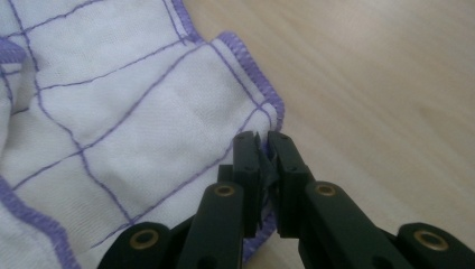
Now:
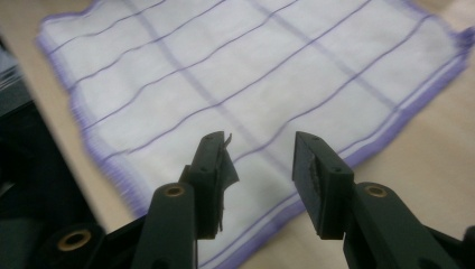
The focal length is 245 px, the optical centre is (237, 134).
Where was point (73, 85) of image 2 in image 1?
out of view
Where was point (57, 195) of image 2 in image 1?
out of view
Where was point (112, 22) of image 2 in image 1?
out of view
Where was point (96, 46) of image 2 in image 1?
out of view
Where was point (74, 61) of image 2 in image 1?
out of view
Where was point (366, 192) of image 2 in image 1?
on the gripper
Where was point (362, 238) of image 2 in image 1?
on the gripper
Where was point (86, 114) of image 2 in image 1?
out of view
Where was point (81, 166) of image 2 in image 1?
out of view
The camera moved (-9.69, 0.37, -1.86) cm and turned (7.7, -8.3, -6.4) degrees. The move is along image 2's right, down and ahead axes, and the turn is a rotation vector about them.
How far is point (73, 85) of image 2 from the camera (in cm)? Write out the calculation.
Same point in image 1: out of view, so can't triangulate
Estimated depth: about 19.3 cm
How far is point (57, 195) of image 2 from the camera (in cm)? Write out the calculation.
Same point in image 1: out of view, so can't triangulate
Estimated depth: about 22.9 cm
